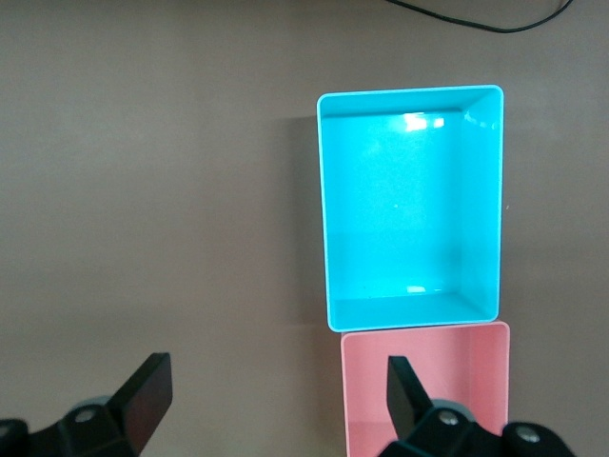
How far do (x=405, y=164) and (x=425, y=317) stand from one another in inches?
9.24

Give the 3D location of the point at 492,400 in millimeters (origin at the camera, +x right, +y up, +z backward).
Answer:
(291, -267, -572)

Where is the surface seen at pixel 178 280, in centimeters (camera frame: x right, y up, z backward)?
(-20.9, -8.2, -59.8)

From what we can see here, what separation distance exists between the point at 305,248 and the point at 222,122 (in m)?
0.236

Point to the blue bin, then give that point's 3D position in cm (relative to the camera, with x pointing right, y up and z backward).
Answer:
(410, 209), at (16.5, 3.2, -58.7)

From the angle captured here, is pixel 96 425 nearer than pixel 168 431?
Yes

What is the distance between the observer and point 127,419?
114mm

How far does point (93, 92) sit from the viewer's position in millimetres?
556

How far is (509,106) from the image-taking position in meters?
0.570

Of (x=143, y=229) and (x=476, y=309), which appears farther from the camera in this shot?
(x=143, y=229)

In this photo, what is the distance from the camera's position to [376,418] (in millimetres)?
635

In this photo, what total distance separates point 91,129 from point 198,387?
45.2 cm

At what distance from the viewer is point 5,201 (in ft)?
1.889

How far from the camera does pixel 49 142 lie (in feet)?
1.854

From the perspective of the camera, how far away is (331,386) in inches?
24.65

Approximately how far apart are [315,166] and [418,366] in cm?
37.7

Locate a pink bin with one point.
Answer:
(428, 380)

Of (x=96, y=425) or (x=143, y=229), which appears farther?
(x=143, y=229)

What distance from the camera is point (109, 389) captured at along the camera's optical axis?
620 millimetres
